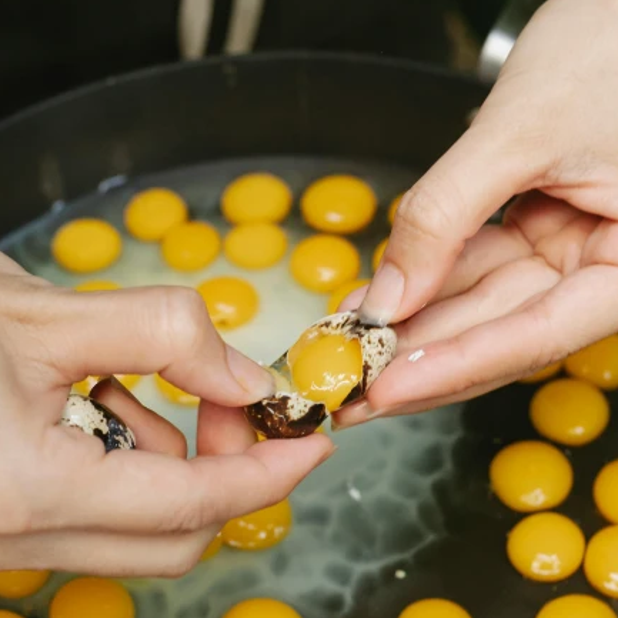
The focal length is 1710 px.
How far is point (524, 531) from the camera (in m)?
0.422
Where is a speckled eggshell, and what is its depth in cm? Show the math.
Location: (314, 413)
Edges: (263, 433), (390, 327)
Size in the image = √((390 - 263)² + (433 - 327)²) = 165 px
True size ≈ 3.8 cm
Depth = focal length × true size / size in the image = 1710 × 3.8 / 165 = 39.4 cm
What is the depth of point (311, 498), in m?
0.436
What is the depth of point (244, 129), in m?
0.514
